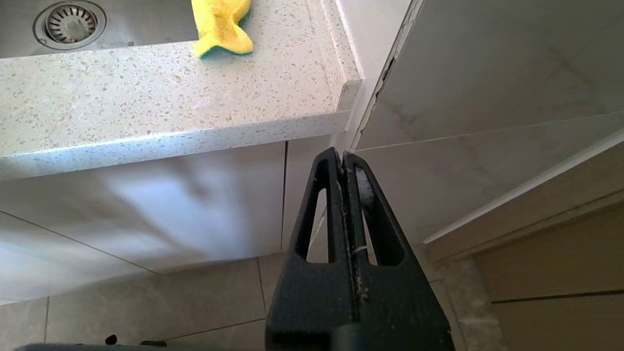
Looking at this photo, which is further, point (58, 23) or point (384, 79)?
point (58, 23)

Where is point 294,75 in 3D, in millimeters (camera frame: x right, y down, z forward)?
(-17, -94, 320)

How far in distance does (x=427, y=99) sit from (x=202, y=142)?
0.198 meters

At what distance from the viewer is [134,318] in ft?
3.499

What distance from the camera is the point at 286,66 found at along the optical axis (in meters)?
0.322

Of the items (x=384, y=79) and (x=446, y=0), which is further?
(x=384, y=79)

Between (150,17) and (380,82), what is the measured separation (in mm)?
514

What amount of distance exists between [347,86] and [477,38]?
3.92 inches

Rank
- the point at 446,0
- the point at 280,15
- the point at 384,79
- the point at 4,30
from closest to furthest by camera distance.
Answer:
1. the point at 446,0
2. the point at 384,79
3. the point at 280,15
4. the point at 4,30

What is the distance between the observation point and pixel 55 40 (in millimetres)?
551

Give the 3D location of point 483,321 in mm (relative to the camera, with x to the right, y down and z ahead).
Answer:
(559, 476, 1109)

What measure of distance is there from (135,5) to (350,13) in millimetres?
494

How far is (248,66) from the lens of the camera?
319mm

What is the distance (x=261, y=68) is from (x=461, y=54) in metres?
0.173

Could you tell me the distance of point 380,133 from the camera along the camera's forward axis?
32.7 centimetres

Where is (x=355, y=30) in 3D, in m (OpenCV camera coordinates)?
(0.035, -0.118, 0.277)

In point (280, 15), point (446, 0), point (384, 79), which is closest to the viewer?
point (446, 0)

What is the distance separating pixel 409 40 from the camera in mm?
213

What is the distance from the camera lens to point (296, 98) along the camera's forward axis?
31.2cm

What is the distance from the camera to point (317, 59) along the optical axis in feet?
1.080

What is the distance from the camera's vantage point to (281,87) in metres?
0.314

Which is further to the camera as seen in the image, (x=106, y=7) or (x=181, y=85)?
(x=106, y=7)

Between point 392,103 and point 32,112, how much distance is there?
0.301 meters
